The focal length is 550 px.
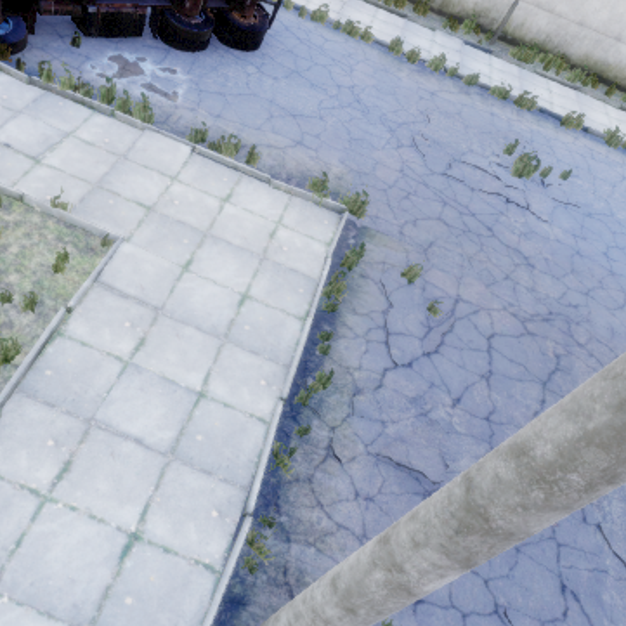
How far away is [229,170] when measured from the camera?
10446 mm

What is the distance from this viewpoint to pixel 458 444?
26.2 ft

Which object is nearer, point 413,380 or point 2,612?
point 2,612

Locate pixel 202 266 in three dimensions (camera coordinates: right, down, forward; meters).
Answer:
(-1.76, -0.71, 8.50)

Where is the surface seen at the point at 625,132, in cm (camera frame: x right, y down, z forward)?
(930, -541, 1892)

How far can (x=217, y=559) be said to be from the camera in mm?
5653

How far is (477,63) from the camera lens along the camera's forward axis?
18887 millimetres

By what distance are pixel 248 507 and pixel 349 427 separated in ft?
6.44

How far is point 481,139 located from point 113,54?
9106 mm

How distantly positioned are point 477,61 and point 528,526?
62.2 feet

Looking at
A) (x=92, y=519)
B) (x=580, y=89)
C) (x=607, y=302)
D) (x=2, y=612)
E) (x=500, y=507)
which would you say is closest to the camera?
(x=500, y=507)

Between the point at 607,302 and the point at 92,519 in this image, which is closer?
the point at 92,519

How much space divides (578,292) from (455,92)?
762 centimetres

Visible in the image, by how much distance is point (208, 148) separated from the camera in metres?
10.6

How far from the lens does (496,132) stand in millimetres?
15595

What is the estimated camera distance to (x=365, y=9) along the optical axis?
18911 millimetres

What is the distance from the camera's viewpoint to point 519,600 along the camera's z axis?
6.71 m

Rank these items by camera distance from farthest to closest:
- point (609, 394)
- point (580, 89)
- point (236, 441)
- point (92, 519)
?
point (580, 89) → point (236, 441) → point (92, 519) → point (609, 394)

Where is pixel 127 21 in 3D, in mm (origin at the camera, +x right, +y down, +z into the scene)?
(-4139, -6376, 12156)

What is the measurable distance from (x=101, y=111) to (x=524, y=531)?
33.6ft

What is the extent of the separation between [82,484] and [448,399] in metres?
5.32

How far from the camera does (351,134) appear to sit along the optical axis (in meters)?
13.0
